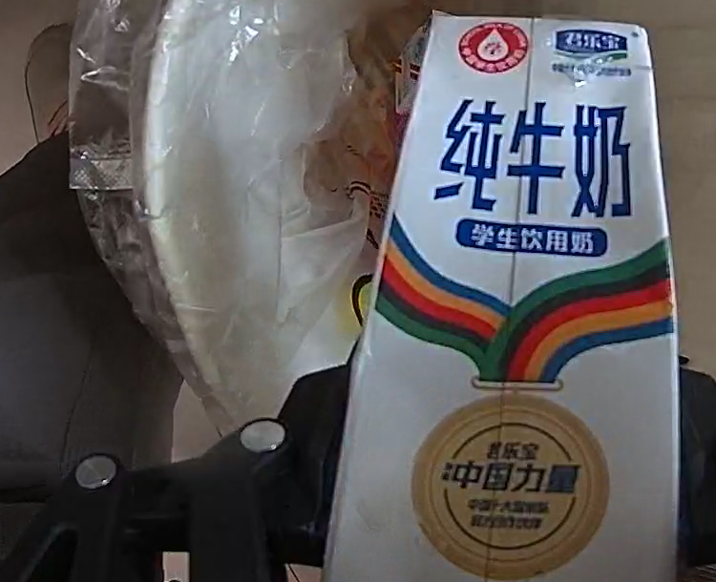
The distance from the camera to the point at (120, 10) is 12.6 centimetres.
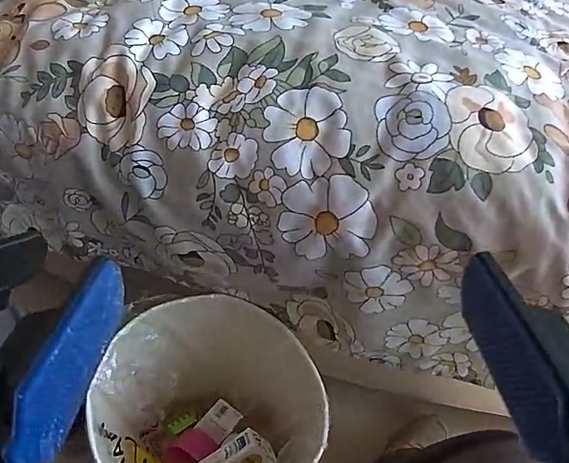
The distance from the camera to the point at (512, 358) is 9.9 centimetres.
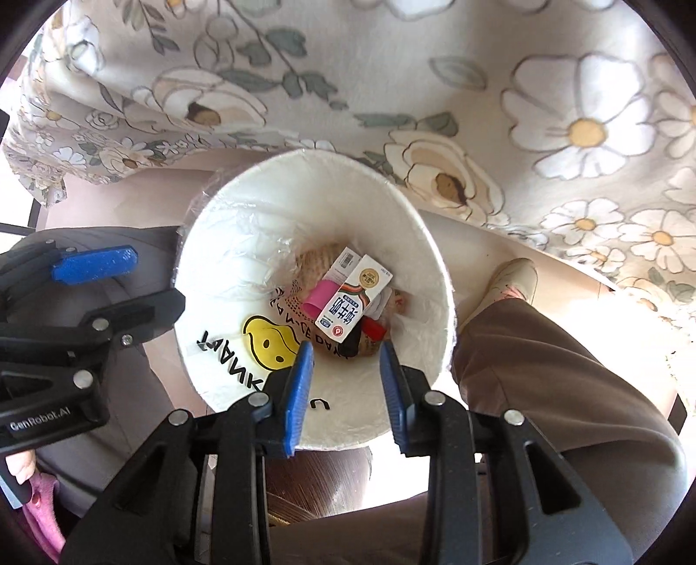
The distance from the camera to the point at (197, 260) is 22.8 centimetres.
